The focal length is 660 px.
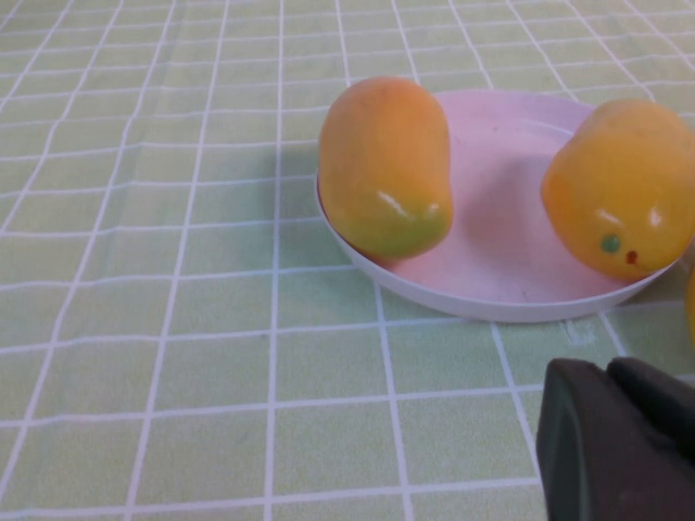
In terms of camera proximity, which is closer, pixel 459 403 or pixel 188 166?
pixel 459 403

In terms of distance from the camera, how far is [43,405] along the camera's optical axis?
0.267 metres

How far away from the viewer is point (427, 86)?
0.458 m

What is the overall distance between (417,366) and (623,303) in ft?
0.328

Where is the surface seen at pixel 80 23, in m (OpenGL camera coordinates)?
(-0.223, 0.214, -0.564)

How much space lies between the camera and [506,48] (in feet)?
1.633

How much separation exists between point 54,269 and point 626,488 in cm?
31.0

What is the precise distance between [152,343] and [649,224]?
211mm

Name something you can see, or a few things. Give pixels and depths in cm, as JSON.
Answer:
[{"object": "pink plate", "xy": [500, 250], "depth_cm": 32.4}, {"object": "mangoes", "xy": [386, 163], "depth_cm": 28.4}]

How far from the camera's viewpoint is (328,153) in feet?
1.024

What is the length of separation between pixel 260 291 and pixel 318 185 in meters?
0.061

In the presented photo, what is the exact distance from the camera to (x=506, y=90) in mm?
407

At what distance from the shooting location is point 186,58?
0.507 metres

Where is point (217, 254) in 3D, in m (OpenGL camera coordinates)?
(-0.063, 0.011, -0.332)

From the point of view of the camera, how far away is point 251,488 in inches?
9.31

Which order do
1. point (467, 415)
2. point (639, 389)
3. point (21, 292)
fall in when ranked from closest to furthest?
point (639, 389) → point (467, 415) → point (21, 292)

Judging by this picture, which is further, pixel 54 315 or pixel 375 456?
pixel 54 315

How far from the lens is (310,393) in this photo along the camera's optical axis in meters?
0.266
